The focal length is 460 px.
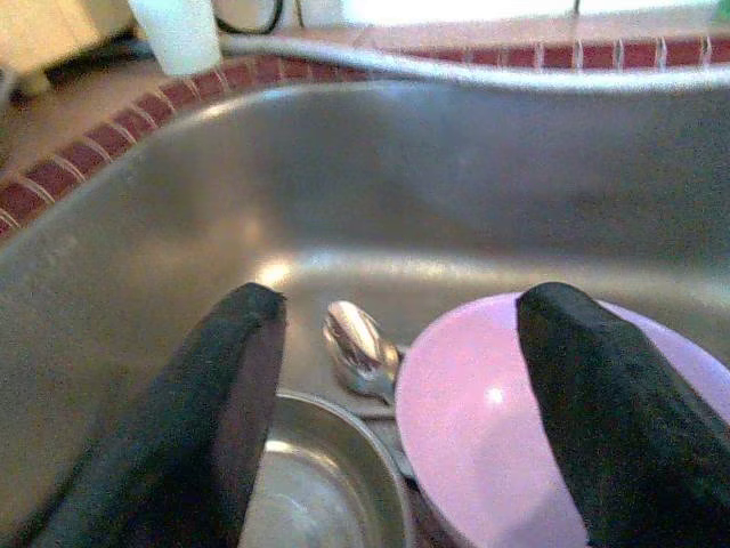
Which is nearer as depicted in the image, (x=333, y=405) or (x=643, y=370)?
(x=643, y=370)

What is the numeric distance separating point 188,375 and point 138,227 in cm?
20.7

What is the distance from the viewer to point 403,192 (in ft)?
0.986

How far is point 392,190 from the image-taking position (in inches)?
11.89

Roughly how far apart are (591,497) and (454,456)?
0.153 metres

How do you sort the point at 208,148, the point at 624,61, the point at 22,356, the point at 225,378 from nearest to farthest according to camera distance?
the point at 225,378
the point at 22,356
the point at 624,61
the point at 208,148

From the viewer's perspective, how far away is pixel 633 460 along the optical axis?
6.0 centimetres

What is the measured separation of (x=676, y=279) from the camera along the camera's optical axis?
28.7 centimetres

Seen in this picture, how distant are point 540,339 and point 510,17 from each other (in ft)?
0.945

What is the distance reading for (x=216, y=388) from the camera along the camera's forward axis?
0.063 metres

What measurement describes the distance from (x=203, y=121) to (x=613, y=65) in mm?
227

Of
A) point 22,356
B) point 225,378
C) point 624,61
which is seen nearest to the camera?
point 225,378

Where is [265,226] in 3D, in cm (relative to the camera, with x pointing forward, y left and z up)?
(31.6, 6.9, 2.8)

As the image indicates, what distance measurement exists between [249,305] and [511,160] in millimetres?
222

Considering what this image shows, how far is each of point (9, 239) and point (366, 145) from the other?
188 mm

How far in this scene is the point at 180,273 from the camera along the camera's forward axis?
276 millimetres

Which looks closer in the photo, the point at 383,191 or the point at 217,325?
the point at 217,325

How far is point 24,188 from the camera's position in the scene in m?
0.193

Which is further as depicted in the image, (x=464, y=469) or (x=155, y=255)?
(x=155, y=255)

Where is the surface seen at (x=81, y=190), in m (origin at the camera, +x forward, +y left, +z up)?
(0.213, 0.133, 0.036)

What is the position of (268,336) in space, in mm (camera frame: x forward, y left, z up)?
(84, 18, -12)

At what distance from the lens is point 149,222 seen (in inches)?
9.89

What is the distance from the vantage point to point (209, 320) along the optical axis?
8.0 cm
